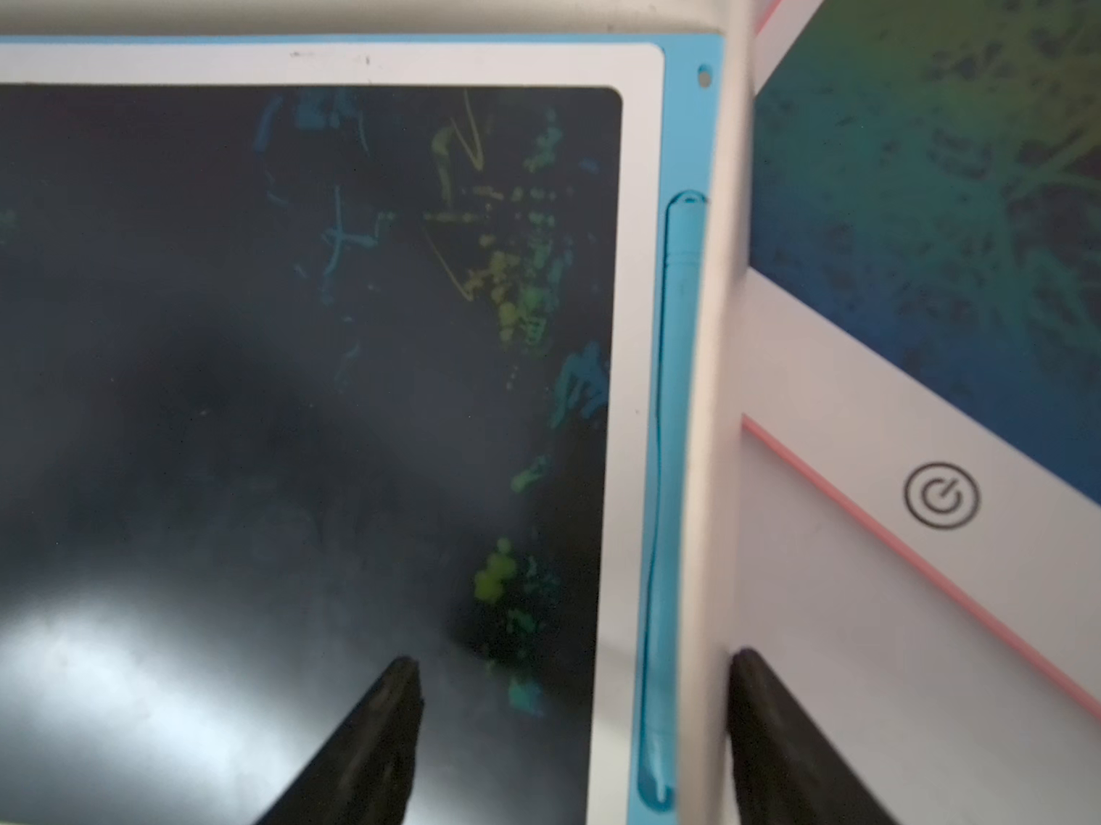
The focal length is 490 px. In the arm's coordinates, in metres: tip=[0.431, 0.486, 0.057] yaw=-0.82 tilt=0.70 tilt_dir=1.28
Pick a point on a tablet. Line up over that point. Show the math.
Tablet: at (290, 294)
Where the gripper would land: (573, 686)
Error right in the image ≈ -0.058 m
Error up in the image ≈ 0.077 m
Image right, in the arm's axes = (cos(yaw), sin(yaw)) = (cos(-0.82), sin(-0.82)) = (0.682, -0.731)
Image up, in the arm's axes = (-sin(yaw), cos(yaw)) = (0.731, 0.682)
Move = error right × image right + error up × image up = -0.058 × (0.682, -0.731) + 0.077 × (0.731, 0.682) = (0.017, 0.095) m
Goal = tip + move = (0.431, 0.486) + (0.017, 0.095) = (0.448, 0.581) m
Distance to move = √(0.017² + 0.095²) = 0.097 m
Already lined up (within 0.02 m)? 0.097 ≥ 0.02, so no
